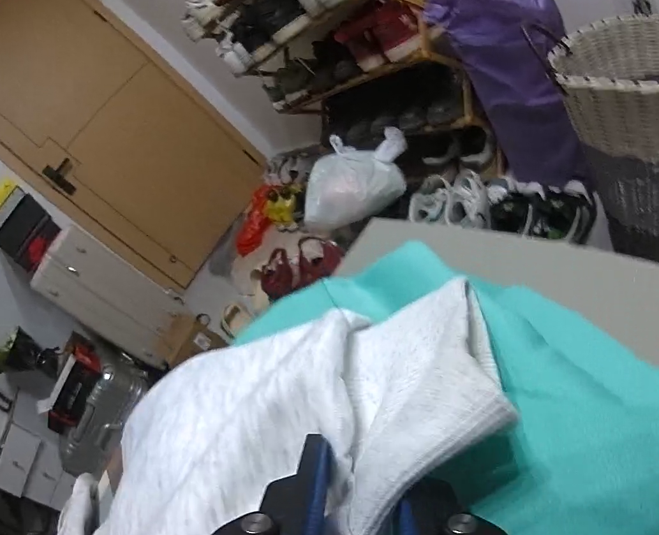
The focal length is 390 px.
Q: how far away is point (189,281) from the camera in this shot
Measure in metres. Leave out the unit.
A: 2.05
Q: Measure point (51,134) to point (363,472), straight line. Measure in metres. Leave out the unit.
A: 2.13
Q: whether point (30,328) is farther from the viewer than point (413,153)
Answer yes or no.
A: Yes.
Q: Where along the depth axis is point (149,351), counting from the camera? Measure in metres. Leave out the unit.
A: 1.46
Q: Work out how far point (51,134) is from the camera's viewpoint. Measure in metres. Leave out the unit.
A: 1.52
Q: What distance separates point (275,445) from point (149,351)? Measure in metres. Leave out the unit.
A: 1.54
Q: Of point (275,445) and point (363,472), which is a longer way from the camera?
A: point (275,445)
